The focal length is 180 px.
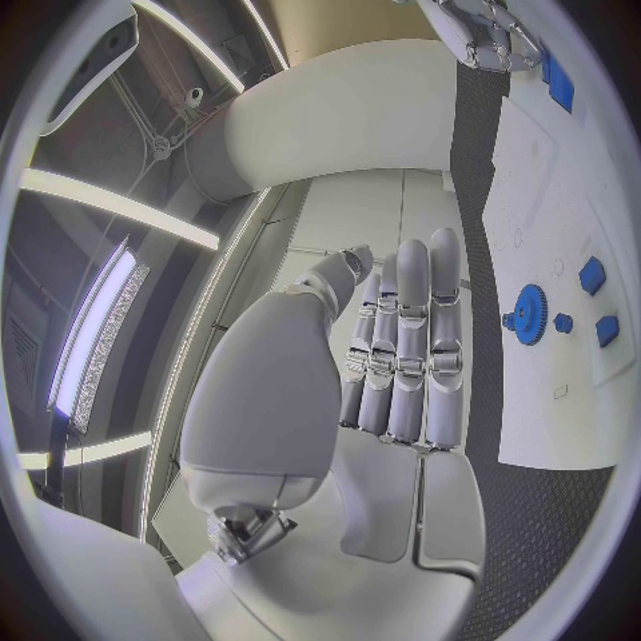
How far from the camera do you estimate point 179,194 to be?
4.508 feet

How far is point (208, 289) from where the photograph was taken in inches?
61.58

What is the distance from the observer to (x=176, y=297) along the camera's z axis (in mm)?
1498

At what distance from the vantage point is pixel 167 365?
1.248m

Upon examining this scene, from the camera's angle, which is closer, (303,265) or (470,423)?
(470,423)

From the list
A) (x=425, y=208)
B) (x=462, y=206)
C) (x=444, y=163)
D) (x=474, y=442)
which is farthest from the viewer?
(x=425, y=208)

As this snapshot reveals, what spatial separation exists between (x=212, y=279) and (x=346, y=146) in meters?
1.518

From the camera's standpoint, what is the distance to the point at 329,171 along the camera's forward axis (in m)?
1.362

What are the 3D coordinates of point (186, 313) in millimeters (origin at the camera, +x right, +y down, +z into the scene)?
(-1270, -72, 1398)

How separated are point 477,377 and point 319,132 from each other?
152.7cm

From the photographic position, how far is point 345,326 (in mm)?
1067

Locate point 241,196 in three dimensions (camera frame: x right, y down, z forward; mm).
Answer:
(-979, -1193, 1829)

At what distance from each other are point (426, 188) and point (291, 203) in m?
1.562

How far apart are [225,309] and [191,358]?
534mm

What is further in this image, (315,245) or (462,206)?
(315,245)

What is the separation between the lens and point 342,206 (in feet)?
4.717

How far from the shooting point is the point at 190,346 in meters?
1.451

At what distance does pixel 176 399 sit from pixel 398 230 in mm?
2243

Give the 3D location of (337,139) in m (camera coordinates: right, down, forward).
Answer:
(0.101, -1.115, 1.114)

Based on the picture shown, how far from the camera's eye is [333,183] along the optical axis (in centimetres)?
157.2

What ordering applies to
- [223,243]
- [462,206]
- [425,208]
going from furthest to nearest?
1. [223,243]
2. [425,208]
3. [462,206]

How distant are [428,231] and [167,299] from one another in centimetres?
237.2

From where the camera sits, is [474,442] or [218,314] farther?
[218,314]
